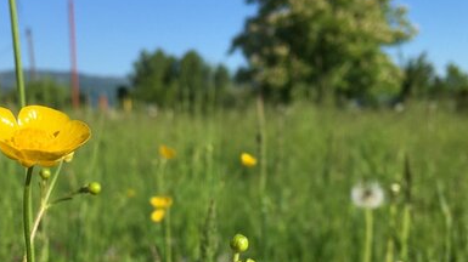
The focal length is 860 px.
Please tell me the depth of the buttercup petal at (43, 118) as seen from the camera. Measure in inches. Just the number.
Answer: 8.0
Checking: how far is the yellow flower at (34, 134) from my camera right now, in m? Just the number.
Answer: 0.198
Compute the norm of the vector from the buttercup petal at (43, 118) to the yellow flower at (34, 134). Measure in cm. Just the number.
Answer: 0.6
